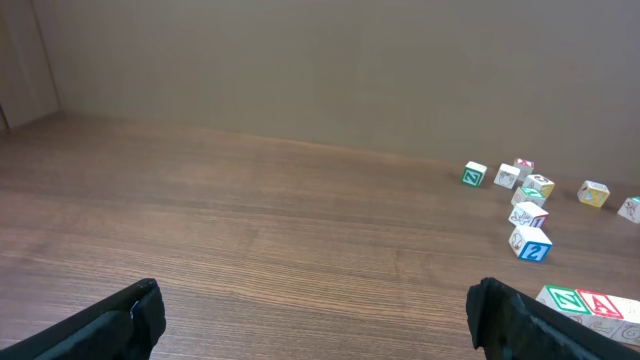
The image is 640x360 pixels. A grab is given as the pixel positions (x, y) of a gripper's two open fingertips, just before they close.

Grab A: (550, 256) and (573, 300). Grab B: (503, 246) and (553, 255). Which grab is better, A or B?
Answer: B

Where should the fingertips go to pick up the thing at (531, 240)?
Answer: [[500, 234], [554, 261]]

